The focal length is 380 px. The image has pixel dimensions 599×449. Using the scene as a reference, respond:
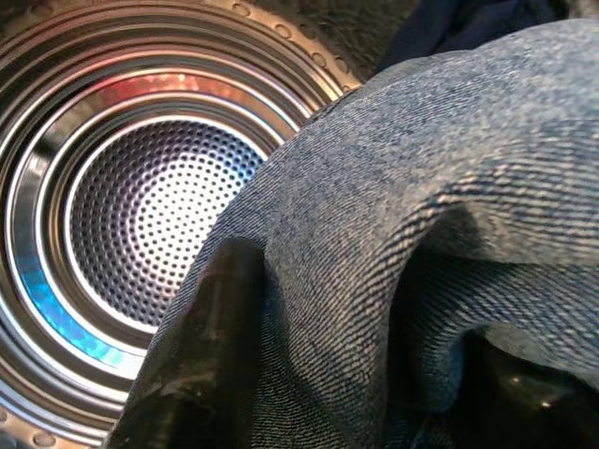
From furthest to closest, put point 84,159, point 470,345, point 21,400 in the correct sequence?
point 84,159 > point 21,400 > point 470,345

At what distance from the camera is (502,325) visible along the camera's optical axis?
0.062 m

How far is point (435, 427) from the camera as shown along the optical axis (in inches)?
2.66

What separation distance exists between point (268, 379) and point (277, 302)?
1.7 cm

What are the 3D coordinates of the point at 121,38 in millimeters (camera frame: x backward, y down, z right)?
(-477, -230, -224)

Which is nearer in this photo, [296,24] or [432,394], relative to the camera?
[432,394]

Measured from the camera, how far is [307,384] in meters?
0.074

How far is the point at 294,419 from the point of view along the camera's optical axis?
7.8 centimetres

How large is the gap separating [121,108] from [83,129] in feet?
0.177

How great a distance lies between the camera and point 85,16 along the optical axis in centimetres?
44.8

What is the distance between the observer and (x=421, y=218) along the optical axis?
2.38 inches

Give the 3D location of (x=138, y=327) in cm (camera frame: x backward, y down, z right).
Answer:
(-50.9, 14.2, -21.6)

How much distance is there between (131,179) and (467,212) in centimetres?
52.4

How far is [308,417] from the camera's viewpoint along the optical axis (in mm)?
76

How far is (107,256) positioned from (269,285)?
0.494 m

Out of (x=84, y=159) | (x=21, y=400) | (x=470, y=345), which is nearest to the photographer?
(x=470, y=345)

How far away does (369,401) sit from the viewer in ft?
0.218

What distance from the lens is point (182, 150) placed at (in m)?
0.532

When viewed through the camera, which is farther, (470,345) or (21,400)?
(21,400)

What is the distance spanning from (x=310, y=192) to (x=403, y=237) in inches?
1.07

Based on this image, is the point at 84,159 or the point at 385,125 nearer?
the point at 385,125

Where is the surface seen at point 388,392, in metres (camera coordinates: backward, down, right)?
(-0.065, 0.029, 0.015)

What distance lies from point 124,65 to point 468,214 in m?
0.542
